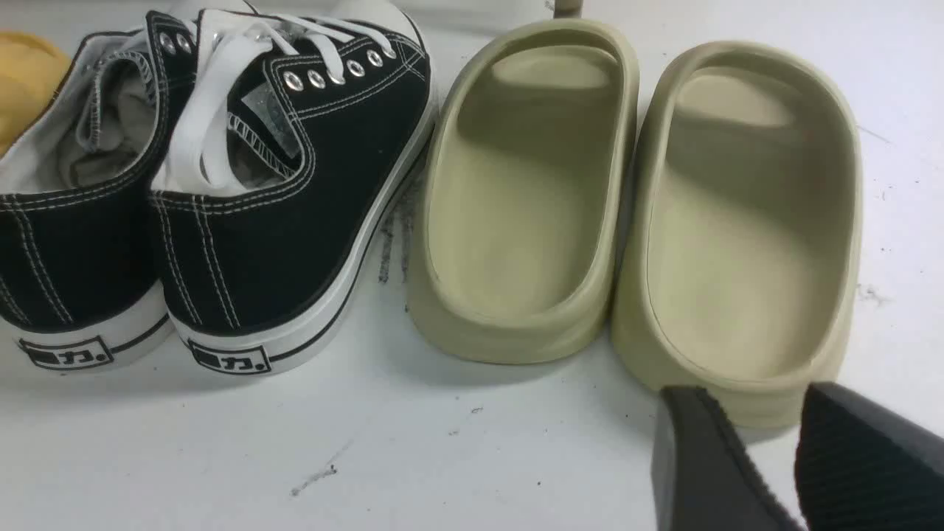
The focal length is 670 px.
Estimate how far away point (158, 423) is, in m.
0.254
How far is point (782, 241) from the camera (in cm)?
29.8
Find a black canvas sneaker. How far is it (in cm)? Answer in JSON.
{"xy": [303, 131], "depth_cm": 27.3}
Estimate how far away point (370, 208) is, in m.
0.305
